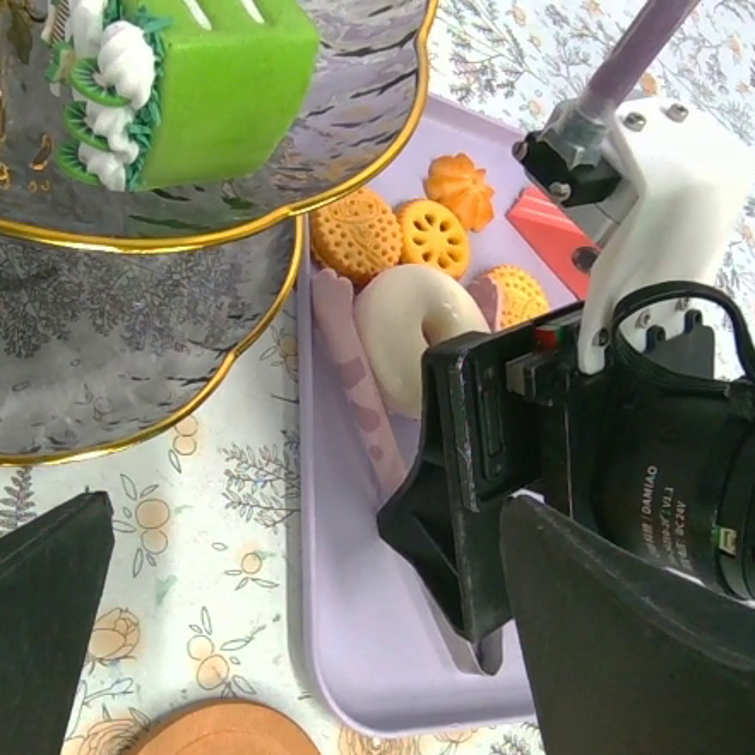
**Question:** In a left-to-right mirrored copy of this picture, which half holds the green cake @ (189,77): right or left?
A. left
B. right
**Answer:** B. right

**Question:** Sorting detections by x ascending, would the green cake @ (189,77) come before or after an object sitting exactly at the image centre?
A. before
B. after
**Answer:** A. before

